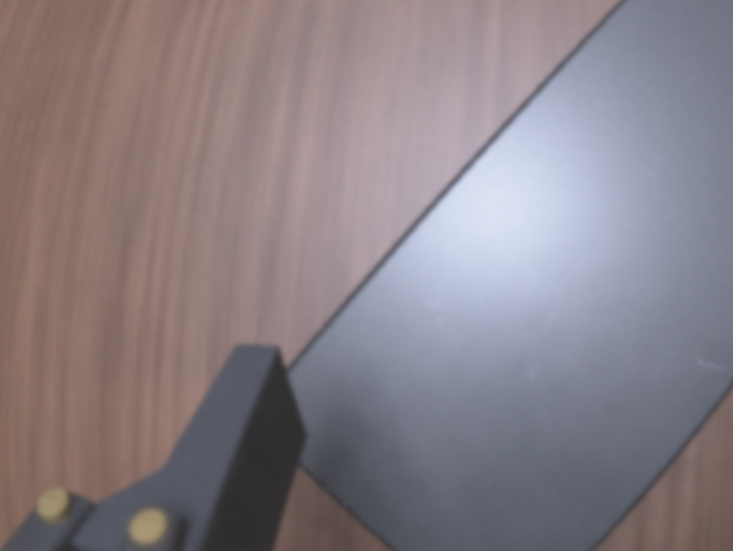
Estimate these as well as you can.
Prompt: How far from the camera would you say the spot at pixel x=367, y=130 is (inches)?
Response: 5.4

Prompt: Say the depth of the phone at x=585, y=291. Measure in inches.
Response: 4.4

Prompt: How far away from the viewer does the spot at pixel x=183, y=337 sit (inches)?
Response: 5.6

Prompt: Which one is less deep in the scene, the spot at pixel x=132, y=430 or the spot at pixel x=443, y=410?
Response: spot at pixel x=443, y=410

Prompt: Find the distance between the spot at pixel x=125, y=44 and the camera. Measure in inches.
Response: 6.3

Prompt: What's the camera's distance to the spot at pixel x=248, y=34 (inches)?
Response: 5.9

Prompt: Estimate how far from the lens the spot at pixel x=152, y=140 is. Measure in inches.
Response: 6.0

